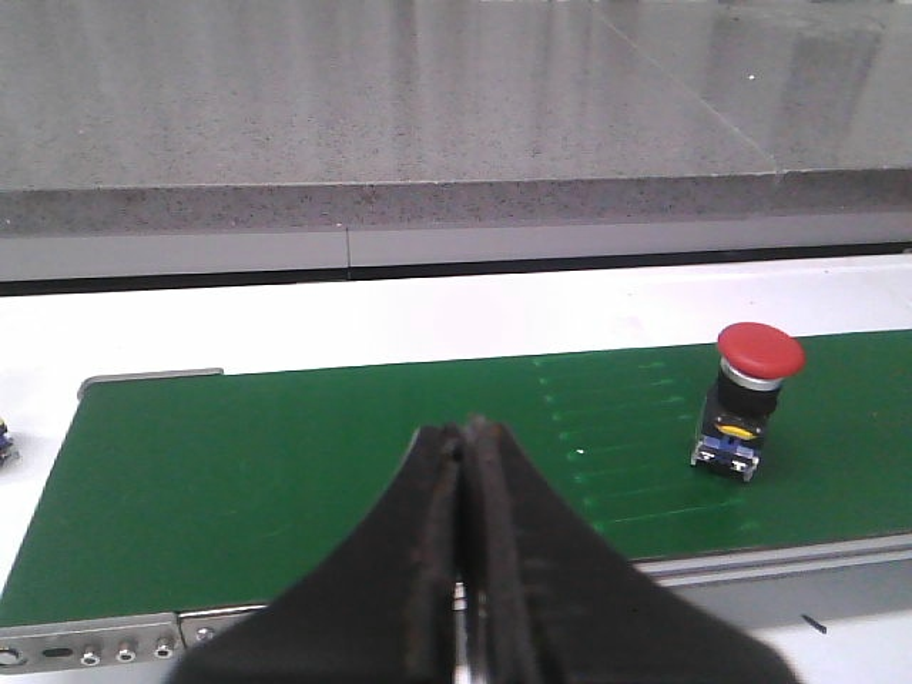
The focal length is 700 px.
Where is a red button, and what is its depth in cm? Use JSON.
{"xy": [758, 349], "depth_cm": 32.7}
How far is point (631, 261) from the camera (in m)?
0.650
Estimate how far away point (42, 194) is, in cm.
53.2
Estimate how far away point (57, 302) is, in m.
0.574
